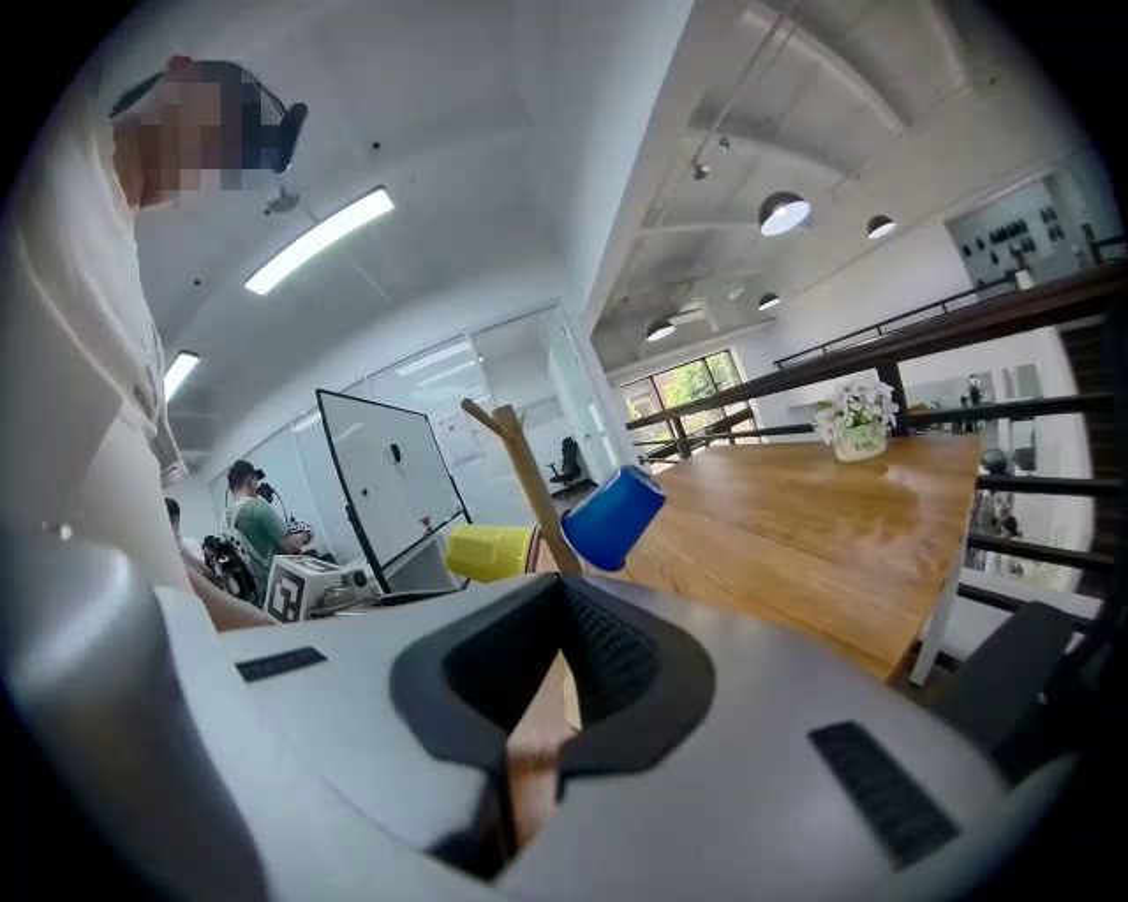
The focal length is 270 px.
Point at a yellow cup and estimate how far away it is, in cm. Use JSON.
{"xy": [496, 562], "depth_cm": 23.0}
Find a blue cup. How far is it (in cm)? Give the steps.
Pixel: (612, 518)
Endpoints: (579, 554), (652, 481)
Size in the image = √((652 - 579)² + (554 - 481)²) = 103 px
Real size ≈ 8.4 cm
Depth = focal length × real size / size in the image = 270 × 8.4 / 103 = 22.0 cm
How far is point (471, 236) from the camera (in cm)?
238.6
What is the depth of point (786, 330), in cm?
515.9
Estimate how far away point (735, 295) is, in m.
4.373
